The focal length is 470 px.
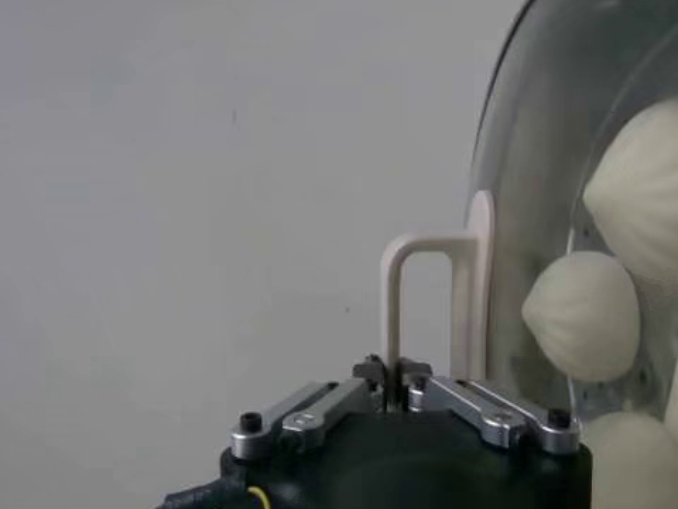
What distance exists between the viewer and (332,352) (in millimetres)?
561

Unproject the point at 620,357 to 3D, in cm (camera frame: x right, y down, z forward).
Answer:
(15.1, 5.5, 23.9)

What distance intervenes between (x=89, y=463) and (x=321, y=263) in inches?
16.34

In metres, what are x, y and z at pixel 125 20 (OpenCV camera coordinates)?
(-0.254, -0.279, 0.567)

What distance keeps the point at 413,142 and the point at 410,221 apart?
91mm

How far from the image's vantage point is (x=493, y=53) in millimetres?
520

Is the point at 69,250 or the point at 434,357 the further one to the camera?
the point at 69,250

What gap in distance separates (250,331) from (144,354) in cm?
14.6

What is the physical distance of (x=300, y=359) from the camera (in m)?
0.565

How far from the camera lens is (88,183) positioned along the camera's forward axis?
23.45 inches

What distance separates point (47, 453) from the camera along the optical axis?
636mm

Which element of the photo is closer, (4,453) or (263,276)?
(263,276)

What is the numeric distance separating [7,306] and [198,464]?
325mm

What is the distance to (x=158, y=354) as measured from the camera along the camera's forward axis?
599 mm

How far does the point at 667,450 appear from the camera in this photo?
198mm

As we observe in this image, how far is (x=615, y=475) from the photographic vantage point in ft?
0.662

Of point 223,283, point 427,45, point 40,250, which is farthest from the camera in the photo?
point 40,250

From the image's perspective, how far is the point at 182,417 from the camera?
599 mm

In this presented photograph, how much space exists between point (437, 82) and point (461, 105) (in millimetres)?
38

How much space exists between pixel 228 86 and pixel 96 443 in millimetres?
489

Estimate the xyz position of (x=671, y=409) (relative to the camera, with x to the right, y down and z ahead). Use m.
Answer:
(0.105, 0.049, 0.138)

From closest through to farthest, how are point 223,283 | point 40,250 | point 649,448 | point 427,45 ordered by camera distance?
point 649,448 < point 427,45 < point 223,283 < point 40,250

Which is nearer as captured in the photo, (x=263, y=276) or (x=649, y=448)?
(x=649, y=448)
